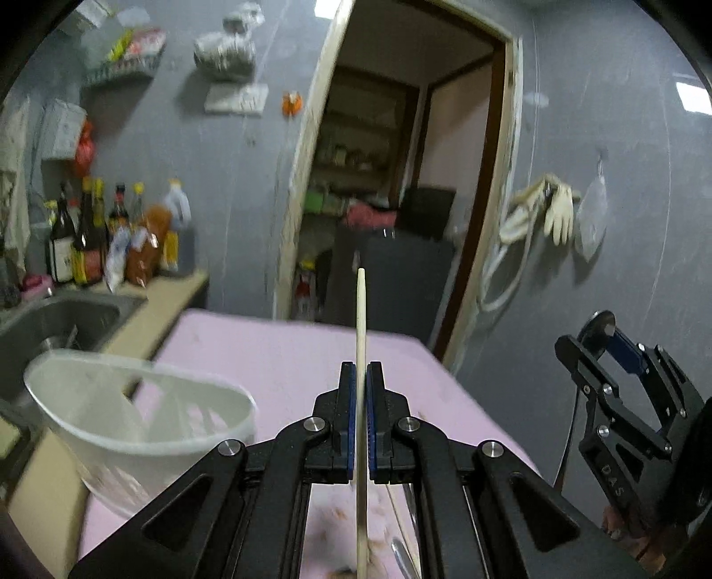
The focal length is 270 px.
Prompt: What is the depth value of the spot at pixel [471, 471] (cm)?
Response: approximately 6.1 centimetres

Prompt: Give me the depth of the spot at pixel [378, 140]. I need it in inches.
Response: approximately 74.1 inches

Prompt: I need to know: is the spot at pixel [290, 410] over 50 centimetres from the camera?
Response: no

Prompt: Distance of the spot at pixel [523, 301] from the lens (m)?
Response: approximately 0.885 metres

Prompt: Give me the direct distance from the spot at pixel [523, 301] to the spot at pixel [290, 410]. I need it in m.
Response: approximately 0.919 metres

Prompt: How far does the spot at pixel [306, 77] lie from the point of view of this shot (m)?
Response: approximately 0.572 metres

